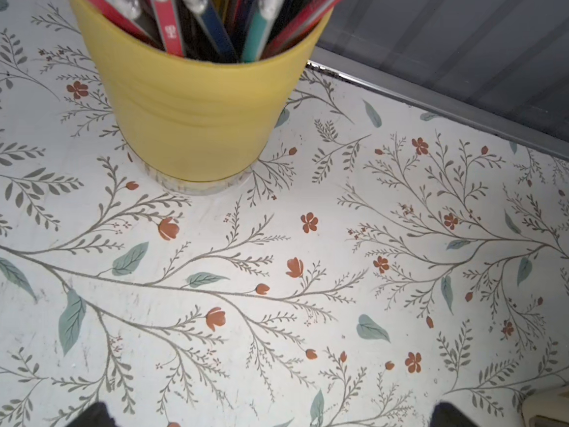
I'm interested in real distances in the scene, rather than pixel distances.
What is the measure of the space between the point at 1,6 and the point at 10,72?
0.06 m

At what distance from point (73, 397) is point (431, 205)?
1.081ft

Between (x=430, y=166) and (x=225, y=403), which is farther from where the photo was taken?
(x=430, y=166)

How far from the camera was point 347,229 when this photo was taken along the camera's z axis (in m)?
0.30

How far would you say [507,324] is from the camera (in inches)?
12.48

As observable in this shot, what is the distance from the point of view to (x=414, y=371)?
278 millimetres

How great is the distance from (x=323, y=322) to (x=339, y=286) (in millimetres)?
32

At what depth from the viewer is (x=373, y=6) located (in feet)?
1.00

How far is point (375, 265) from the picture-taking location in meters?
0.29

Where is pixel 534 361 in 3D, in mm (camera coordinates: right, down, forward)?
(234, 131, 315)

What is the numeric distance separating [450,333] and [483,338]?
35mm

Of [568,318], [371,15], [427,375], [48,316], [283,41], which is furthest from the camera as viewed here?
[568,318]

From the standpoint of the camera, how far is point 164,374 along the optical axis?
0.740ft

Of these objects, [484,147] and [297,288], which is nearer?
[297,288]

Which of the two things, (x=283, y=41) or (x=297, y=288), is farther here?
(x=297, y=288)

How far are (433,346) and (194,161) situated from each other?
0.814 ft

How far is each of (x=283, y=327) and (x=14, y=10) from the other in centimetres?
32.0

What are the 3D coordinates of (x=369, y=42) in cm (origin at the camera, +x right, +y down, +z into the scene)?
(8.3, -15.7, 33.9)

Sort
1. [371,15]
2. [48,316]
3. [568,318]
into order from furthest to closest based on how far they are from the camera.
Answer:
1. [568,318]
2. [371,15]
3. [48,316]

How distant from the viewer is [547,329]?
32.9 cm

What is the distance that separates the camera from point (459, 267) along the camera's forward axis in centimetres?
31.9

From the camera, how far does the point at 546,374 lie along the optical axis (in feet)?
1.03

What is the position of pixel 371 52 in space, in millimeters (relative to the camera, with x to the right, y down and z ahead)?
(88, -154, 354)
